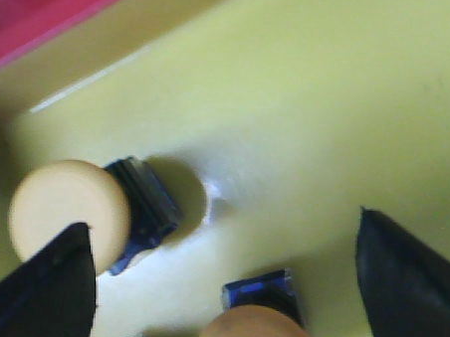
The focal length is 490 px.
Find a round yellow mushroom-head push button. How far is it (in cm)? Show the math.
Pixel: (67, 192)
Opposite edges: (11, 202), (129, 225)
Size in pixels = √((129 - 11)² + (225 - 202)²) = 120 px
Real size ≈ 3.9 cm
Distance from the camera = focal length × real size / size in pixels = 490 × 3.9 / 120 = 15.9 cm
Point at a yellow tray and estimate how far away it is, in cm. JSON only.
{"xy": [338, 62], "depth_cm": 22.6}
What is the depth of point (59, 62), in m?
0.23
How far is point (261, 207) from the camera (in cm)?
22.4
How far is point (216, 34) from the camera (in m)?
0.24
